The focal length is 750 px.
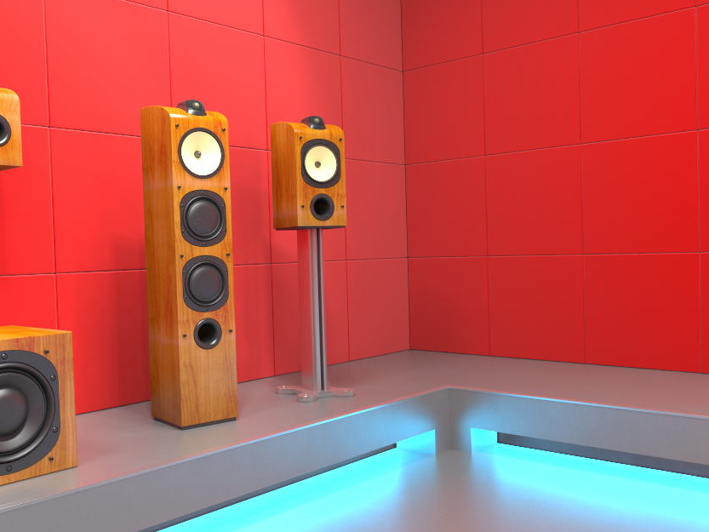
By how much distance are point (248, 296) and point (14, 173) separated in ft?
3.61

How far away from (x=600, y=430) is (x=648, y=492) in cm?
25

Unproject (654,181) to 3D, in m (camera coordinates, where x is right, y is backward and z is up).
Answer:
(1.27, -3.22, 0.36)

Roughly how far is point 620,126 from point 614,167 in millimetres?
177

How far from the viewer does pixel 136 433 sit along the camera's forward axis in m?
2.34

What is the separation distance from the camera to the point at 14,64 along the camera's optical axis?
249 cm

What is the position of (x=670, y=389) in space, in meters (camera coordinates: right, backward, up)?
(1.17, -2.80, -0.46)

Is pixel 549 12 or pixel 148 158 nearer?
pixel 148 158

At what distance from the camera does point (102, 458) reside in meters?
2.07

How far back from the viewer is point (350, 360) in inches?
147

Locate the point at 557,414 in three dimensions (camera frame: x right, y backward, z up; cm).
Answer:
(72, -268, -53)

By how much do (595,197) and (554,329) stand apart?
639 millimetres

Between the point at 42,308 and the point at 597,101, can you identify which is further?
the point at 597,101

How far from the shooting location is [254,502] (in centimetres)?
242

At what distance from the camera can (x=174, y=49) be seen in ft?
9.73

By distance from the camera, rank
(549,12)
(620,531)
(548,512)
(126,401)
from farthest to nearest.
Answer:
(549,12) → (126,401) → (548,512) → (620,531)

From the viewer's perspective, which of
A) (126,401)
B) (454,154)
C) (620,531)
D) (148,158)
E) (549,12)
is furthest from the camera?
(454,154)

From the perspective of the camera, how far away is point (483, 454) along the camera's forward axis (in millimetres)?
2895

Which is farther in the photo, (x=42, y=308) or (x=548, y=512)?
(x=42, y=308)

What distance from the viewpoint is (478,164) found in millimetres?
3779

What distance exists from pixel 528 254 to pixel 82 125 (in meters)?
2.08

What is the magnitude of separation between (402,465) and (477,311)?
4.02ft

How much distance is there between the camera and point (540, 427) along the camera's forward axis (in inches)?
107
